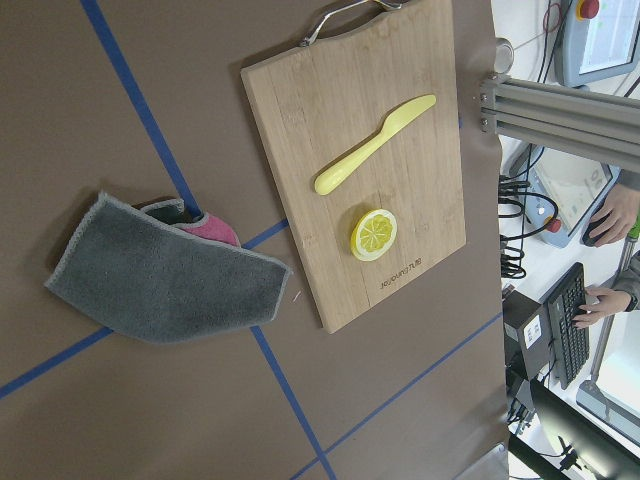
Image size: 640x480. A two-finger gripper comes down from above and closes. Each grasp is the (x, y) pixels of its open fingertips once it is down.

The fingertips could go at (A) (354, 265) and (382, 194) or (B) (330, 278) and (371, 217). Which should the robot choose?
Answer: A

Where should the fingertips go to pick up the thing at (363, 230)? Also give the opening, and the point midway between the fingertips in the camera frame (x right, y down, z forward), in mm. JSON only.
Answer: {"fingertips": [[346, 261], [387, 200]], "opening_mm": 84, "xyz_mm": [53, -14, 535]}

